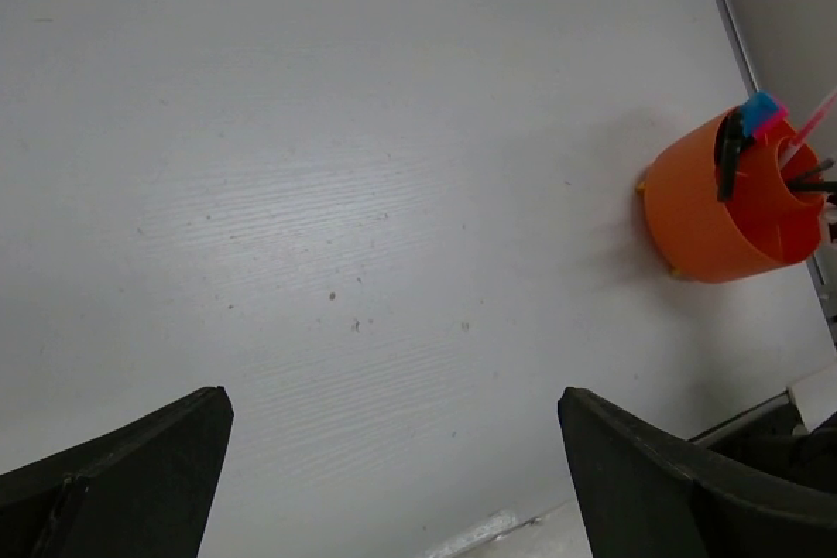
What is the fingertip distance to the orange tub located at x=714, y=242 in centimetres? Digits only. 42.0
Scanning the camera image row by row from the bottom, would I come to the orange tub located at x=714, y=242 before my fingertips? no
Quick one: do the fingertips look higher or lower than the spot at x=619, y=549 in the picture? higher
